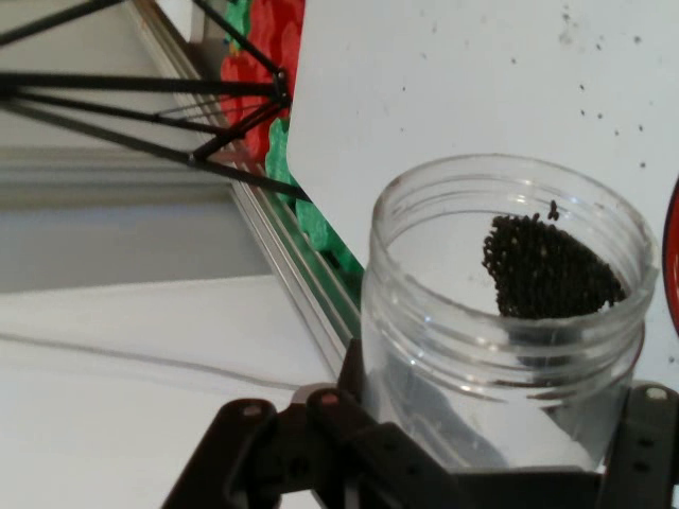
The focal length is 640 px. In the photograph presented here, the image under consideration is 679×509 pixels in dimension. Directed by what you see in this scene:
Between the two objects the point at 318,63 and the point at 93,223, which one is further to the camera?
the point at 93,223

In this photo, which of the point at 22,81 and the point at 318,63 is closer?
the point at 318,63

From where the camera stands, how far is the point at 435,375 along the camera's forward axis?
5.31 inches

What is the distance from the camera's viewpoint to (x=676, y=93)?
34.0 centimetres

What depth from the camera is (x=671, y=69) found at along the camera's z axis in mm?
342

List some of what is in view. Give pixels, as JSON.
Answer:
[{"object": "jar", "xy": [506, 317]}]

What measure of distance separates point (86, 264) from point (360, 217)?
1.475ft

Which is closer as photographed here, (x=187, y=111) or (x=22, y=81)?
(x=22, y=81)

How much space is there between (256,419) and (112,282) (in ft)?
2.66

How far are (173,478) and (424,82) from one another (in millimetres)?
458

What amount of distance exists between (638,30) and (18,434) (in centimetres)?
65.5

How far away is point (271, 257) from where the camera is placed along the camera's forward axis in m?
0.96

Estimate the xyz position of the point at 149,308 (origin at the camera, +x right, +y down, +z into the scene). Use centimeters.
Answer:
(-25.2, 7.1, 85.6)

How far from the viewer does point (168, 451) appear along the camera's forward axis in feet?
2.23

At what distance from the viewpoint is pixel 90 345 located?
78.0 cm

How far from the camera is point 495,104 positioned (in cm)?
46.8

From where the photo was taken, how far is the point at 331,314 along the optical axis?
31.27 inches

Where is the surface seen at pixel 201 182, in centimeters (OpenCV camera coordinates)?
(-24.3, -12.7, 113.1)
